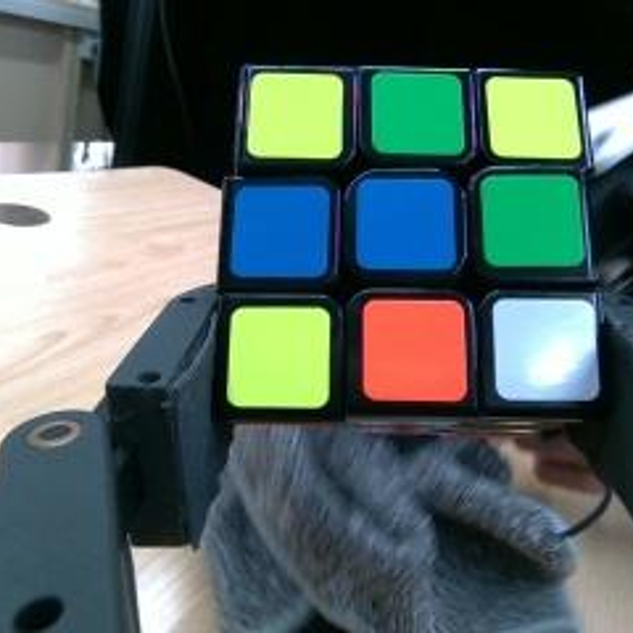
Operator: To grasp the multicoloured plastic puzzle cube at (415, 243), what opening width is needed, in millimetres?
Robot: 61 mm
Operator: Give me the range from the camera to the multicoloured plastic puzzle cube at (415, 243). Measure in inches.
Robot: 3.7 in
